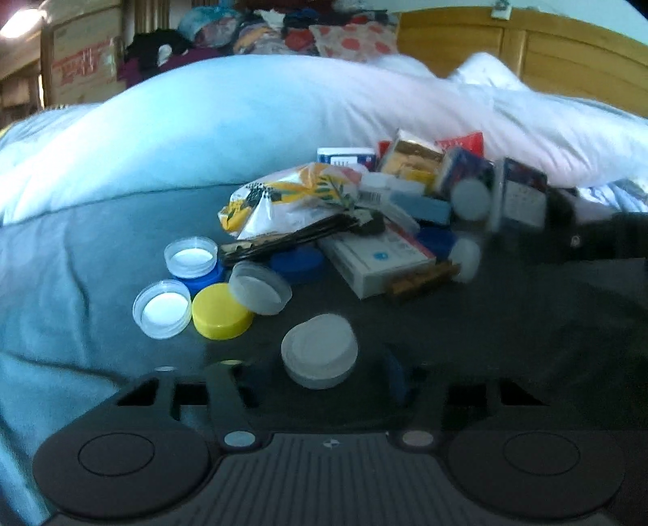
**How far back from the point at [170, 432] is the dark blue bed sheet seen at [101, 259] along the optical axis? Roughly is fine. Write numbers in words.**
Seventeen centimetres.

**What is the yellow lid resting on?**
A blue bed sheet

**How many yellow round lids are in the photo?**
Just one

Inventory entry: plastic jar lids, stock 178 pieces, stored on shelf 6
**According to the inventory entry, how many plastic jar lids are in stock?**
There are 178 pieces in stock.

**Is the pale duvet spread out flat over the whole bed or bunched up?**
It is bunched up toward the far side of the bed.

**depth of the yellow cap seen at [221, 310]
Roughly is fine. Write numbers in words.**
Seventeen centimetres.

